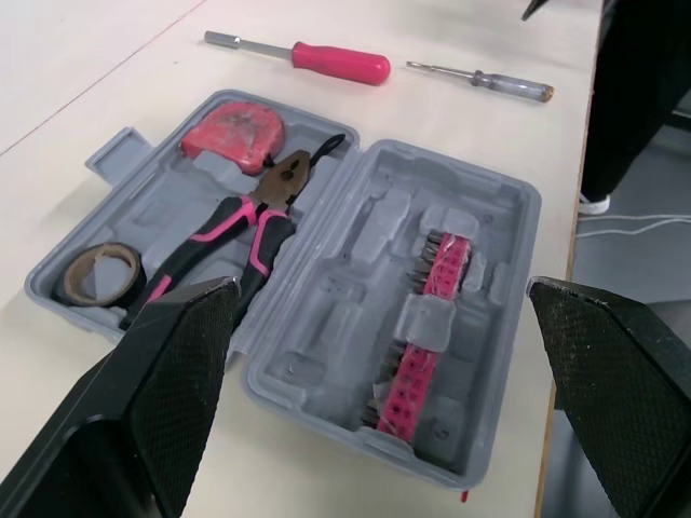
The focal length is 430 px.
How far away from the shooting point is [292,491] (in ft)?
0.634

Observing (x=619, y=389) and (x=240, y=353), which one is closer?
(x=619, y=389)

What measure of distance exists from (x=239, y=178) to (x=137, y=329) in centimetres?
22.6

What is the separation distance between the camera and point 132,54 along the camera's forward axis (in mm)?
380

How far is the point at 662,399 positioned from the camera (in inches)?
2.40

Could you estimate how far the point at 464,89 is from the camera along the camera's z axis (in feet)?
1.250

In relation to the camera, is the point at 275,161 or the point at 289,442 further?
the point at 275,161

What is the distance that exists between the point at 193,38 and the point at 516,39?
0.321m

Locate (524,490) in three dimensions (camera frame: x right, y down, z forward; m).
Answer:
(0.085, 0.110, 0.202)

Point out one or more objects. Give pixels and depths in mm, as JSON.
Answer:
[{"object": "open grey plastic tool case", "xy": [486, 215], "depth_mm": 284}]

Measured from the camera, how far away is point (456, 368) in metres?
0.226

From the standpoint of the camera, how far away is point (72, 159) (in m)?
0.302

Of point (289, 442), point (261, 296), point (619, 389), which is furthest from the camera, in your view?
point (261, 296)

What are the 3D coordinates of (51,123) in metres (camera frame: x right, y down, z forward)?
(-0.224, -0.104, 0.321)

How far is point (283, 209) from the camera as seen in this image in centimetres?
26.5

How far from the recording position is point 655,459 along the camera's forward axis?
0.062 m

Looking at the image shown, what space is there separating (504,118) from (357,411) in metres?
0.280

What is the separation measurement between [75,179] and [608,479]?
0.331 m
